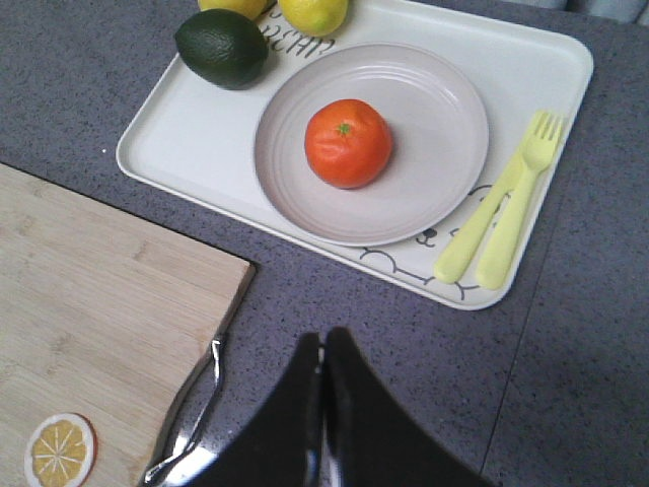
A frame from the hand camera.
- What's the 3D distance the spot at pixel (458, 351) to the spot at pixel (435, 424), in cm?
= 5.5
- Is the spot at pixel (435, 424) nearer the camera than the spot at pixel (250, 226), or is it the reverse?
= spot at pixel (435, 424)
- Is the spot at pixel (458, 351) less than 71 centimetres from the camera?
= Yes.
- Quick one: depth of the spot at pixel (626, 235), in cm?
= 38.5
